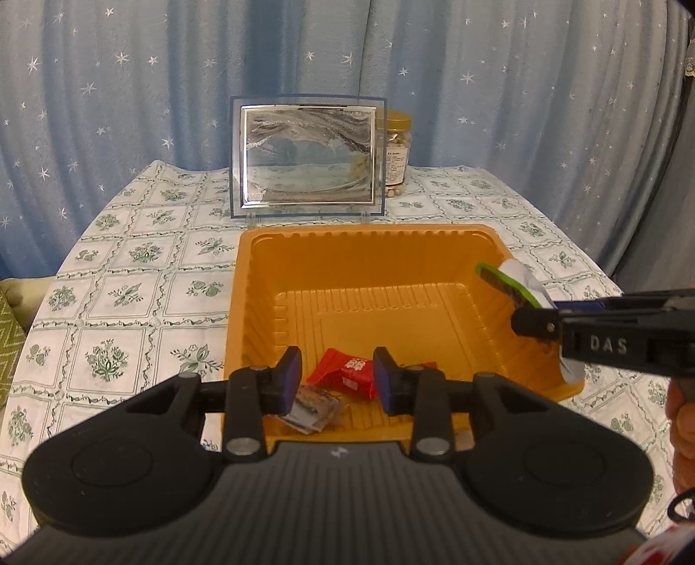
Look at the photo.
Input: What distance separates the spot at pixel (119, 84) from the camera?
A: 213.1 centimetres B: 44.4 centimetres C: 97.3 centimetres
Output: B: 44.4 centimetres
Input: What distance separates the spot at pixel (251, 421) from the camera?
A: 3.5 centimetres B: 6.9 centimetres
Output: B: 6.9 centimetres
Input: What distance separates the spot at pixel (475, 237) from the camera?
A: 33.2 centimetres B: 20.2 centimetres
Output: A: 33.2 centimetres
